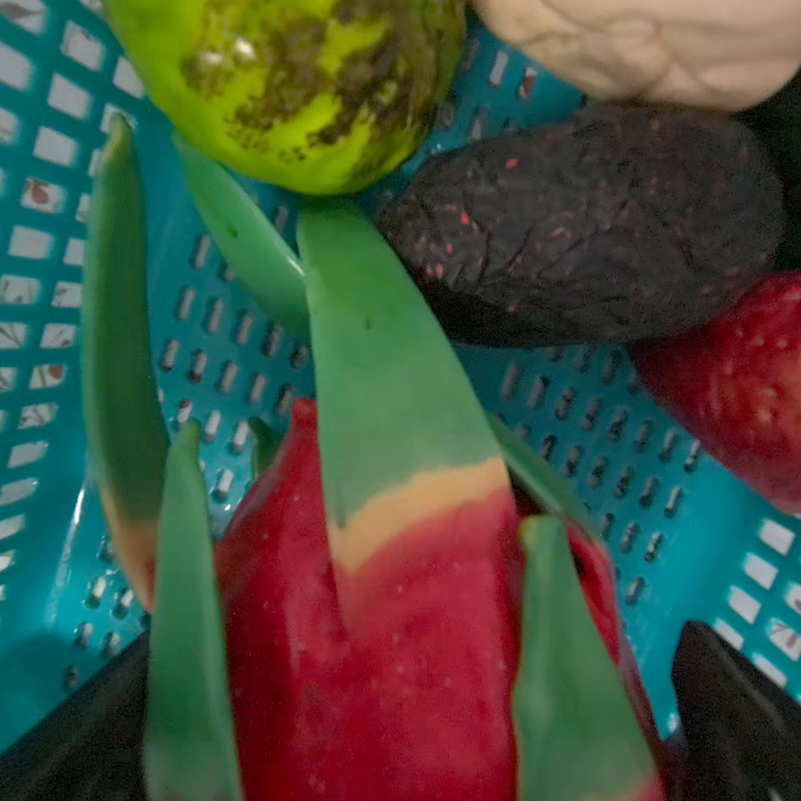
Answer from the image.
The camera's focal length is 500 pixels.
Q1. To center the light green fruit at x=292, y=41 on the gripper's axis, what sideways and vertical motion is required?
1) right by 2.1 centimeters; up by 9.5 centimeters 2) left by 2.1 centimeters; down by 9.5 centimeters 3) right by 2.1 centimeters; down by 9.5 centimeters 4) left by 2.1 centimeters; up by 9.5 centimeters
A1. 4

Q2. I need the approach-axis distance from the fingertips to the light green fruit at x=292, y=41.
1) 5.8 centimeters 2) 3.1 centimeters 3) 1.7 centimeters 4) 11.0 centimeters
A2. 2

